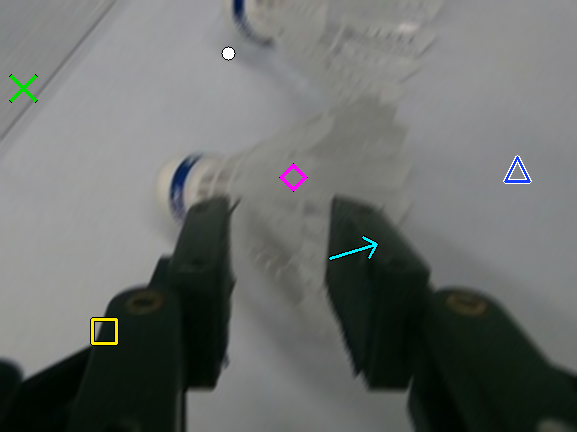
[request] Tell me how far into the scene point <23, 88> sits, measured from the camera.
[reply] 20.9 cm
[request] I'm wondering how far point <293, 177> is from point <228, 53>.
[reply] 9.1 cm
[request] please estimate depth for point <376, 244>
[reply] 8.4 cm
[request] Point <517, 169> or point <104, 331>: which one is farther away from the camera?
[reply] Point <517, 169>
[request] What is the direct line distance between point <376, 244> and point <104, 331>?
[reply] 5.0 cm
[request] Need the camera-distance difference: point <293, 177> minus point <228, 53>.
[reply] -6.4 cm
